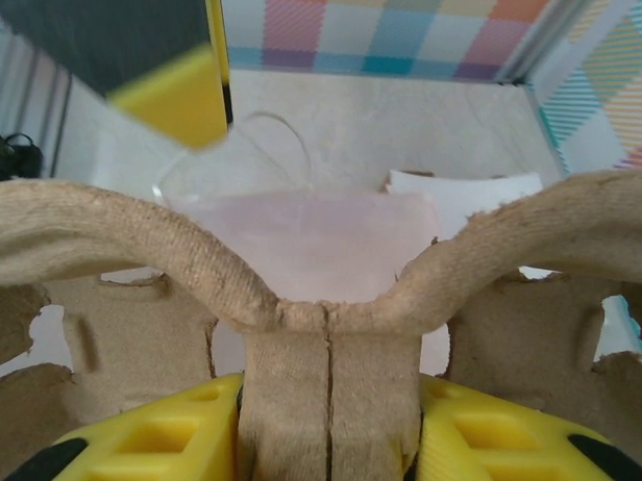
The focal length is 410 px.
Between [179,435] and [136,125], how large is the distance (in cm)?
54.0

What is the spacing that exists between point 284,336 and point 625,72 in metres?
0.699

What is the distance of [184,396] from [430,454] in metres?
0.046

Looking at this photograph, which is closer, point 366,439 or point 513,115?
point 366,439

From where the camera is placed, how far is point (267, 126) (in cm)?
56.8

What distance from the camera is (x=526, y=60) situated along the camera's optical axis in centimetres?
71.6

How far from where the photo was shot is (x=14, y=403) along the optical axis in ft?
0.307

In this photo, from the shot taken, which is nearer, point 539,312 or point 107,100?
point 539,312

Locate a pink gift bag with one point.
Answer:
(303, 234)

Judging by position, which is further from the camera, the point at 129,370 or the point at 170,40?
the point at 170,40

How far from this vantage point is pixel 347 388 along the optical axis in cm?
6.2

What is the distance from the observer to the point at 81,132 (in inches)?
20.10

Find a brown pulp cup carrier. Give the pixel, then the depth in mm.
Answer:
(328, 345), 61 mm

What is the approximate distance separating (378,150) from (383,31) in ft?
0.702

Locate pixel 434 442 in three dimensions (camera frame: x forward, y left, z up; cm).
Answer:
(6.5, -1.8, -3.2)

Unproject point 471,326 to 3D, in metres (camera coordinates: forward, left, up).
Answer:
(0.082, -0.030, -0.017)

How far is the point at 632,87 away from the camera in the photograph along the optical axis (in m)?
0.552

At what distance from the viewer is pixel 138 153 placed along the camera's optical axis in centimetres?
51.3

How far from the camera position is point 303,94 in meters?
0.607
